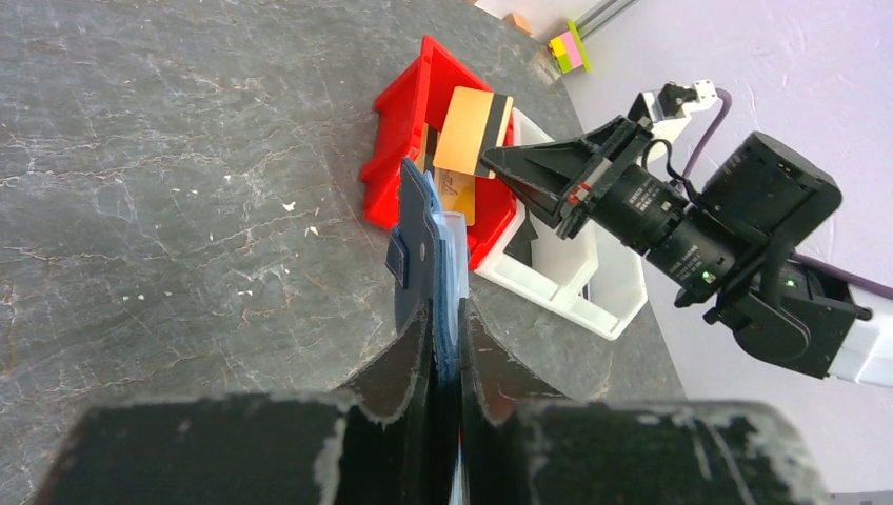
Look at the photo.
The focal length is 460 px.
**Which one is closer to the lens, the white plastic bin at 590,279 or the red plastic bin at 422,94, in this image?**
red plastic bin

